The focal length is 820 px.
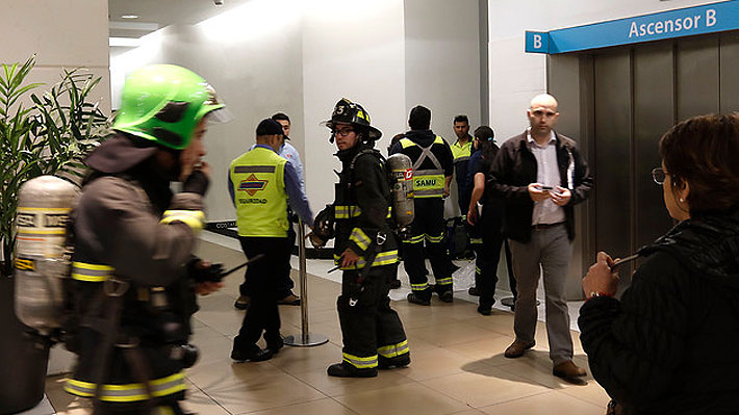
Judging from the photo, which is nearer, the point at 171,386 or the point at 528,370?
the point at 171,386

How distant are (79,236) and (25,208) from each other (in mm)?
335

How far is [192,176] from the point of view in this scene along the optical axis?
8.66 ft

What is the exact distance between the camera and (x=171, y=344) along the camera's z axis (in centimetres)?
242

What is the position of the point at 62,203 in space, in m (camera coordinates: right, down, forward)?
(-0.95, -0.01, 2.56)

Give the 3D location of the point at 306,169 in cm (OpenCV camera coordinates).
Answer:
(-85, -52, 1112)

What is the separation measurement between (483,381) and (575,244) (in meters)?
2.48

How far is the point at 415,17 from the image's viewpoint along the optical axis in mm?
9859

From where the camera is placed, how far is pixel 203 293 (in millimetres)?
2695

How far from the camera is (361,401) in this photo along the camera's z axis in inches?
194

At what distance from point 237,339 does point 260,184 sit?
3.70 ft

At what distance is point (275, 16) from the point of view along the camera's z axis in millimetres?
12086

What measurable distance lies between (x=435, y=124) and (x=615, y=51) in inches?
142

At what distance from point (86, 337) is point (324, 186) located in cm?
860

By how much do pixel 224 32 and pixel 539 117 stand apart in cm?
965

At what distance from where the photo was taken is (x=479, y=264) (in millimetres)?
7293

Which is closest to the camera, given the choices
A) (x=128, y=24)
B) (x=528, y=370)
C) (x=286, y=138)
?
(x=528, y=370)

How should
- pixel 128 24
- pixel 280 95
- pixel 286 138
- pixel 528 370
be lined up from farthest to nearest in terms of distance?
1. pixel 128 24
2. pixel 280 95
3. pixel 286 138
4. pixel 528 370

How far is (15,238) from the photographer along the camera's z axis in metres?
4.82

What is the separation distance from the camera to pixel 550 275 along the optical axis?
17.8 feet

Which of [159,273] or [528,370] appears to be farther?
[528,370]

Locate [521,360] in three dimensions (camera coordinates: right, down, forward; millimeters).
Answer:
(1067, 1071, 5754)

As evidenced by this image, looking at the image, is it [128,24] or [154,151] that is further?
[128,24]
